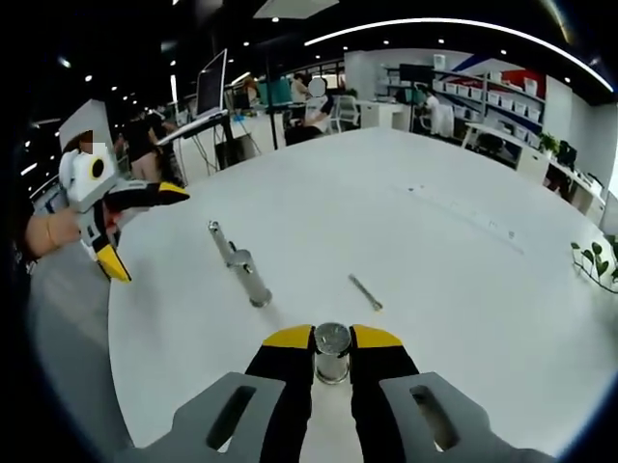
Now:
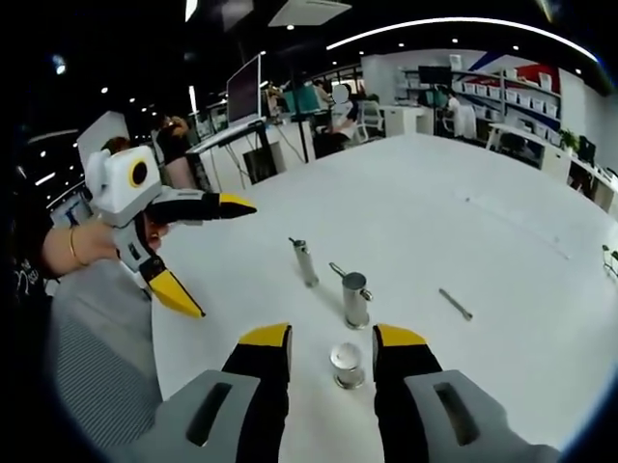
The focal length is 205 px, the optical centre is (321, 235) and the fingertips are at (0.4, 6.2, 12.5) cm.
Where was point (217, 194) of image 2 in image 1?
[159, 183]
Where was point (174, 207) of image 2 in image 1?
[126, 196]
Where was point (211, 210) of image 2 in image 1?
[155, 198]
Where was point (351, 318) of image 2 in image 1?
[252, 296]
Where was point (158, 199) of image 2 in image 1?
[114, 189]
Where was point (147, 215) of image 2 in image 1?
[105, 203]
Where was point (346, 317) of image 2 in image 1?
[250, 296]
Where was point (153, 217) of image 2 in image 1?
[110, 204]
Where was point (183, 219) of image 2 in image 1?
[134, 206]
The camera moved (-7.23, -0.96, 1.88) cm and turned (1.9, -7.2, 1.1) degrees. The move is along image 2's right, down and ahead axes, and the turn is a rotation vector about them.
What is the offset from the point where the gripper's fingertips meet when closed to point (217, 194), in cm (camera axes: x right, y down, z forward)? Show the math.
Match in image 1: (159, 183)
Lens distortion: too large to triangulate
Depth by eye ≈ 22.3 cm
Right of the camera ≈ -12.6 cm
Down from the camera ≈ -5.1 cm
Offset = (right, down, depth) − fingertips = (-12.6, -5.1, 22.3) − (0.4, 6.2, 12.5) = (-13.0, -11.3, 9.8) cm
Would closing now pinch that exact spot? no
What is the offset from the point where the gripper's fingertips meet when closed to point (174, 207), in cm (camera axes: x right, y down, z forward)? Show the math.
Match in image 1: (126, 196)
Lens distortion: too large to triangulate
Depth by eye ≈ 18.5 cm
Right of the camera ≈ -16.5 cm
Down from the camera ≈ -3.1 cm
Offset = (right, down, depth) − fingertips = (-16.5, -3.1, 18.5) − (0.4, 6.2, 12.5) = (-16.9, -9.3, 6.0) cm
Would closing now pinch that exact spot? no
